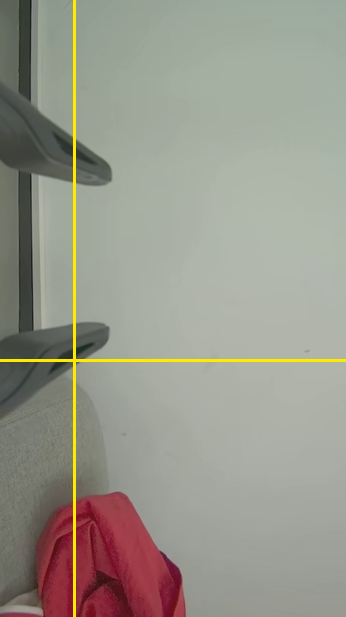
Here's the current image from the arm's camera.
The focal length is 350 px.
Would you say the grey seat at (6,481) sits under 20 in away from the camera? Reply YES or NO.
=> YES
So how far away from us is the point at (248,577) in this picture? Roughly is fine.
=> 25 in
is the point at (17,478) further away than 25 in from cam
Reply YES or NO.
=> NO
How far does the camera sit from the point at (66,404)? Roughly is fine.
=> 17 in
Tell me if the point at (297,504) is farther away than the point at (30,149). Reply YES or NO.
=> YES
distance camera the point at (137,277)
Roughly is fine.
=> 28 in
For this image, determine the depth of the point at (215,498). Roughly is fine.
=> 26 in
